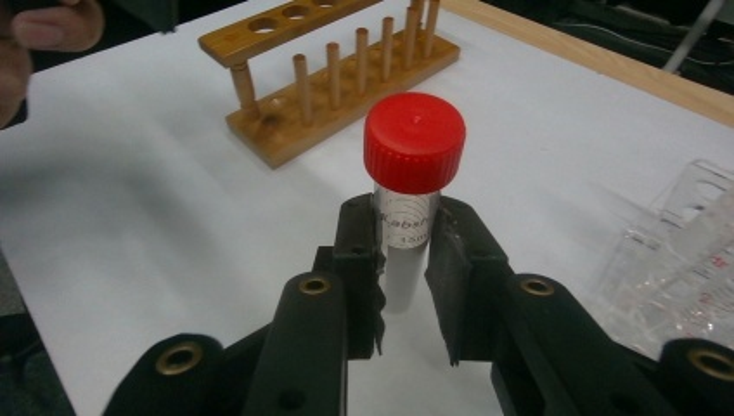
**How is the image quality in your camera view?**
Slightly soft and grainy, with dull lighting.

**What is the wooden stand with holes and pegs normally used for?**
It is normally used for holding test tubes upright and letting them dry.

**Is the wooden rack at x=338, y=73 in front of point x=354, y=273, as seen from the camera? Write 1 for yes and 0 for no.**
0

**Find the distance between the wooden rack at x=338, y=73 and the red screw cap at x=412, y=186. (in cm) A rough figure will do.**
26 cm

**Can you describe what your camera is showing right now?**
A black gripper is around a clear tube with a red cap, above a white surface with a wooden test tube rack behind it and clear plastic items on the right.

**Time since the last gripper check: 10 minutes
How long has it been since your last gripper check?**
It has been 10 minutes since my last gripper check.

